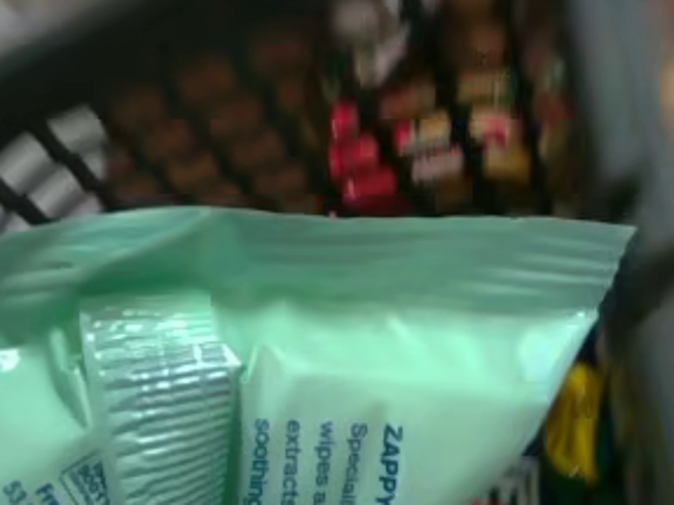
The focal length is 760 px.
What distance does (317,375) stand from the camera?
0.232 ft

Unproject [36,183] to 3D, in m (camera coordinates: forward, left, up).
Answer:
(0.363, 0.149, 0.035)

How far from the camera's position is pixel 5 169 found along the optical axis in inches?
13.86

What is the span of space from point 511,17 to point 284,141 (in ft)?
0.359

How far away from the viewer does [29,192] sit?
1.192 ft

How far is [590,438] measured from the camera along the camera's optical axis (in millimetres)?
368

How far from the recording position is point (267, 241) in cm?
7.3

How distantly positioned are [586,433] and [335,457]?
32.4 cm

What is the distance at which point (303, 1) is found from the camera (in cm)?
29.2

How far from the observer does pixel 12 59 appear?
1.056ft

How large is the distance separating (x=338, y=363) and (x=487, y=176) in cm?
28.5

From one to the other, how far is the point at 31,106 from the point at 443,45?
0.588 ft

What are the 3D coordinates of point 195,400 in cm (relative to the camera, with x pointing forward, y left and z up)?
(6.6, 1.3, -1.3)

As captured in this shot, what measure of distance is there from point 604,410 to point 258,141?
7.98 inches

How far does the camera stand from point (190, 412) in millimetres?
66

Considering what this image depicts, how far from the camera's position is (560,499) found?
34.7 cm

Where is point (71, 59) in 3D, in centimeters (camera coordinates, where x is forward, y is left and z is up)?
(31.5, 11.3, 8.2)

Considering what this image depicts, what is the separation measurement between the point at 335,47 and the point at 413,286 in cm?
24.5
